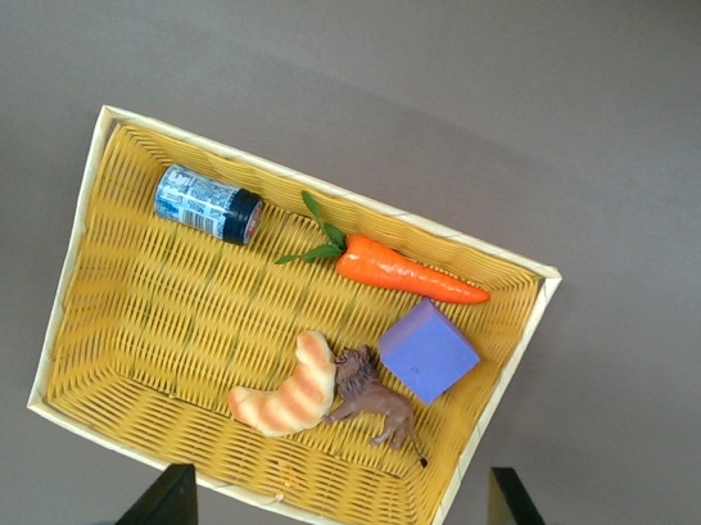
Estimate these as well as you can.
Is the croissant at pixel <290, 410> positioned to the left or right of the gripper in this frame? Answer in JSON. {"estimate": "left"}
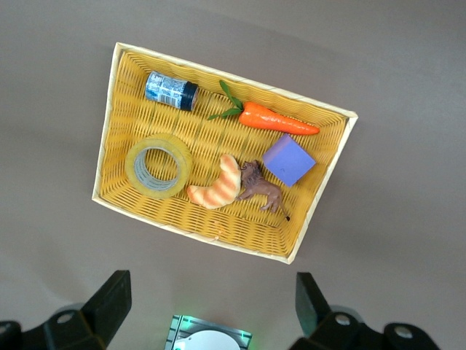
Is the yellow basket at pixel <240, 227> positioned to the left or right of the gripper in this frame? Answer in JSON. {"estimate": "right"}
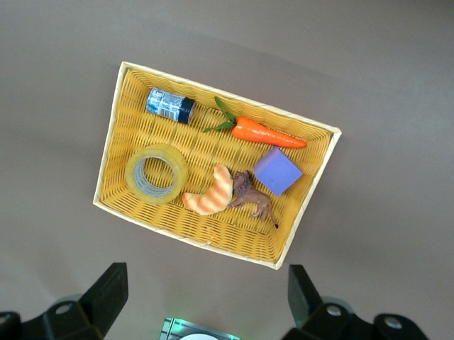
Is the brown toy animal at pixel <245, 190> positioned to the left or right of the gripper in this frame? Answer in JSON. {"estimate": "right"}
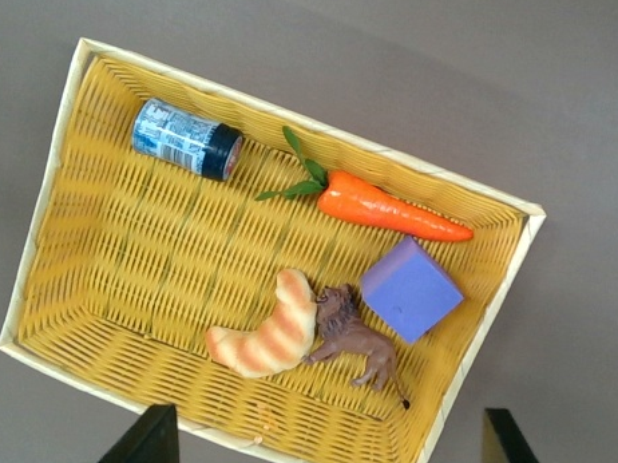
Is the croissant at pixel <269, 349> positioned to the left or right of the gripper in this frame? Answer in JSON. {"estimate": "left"}
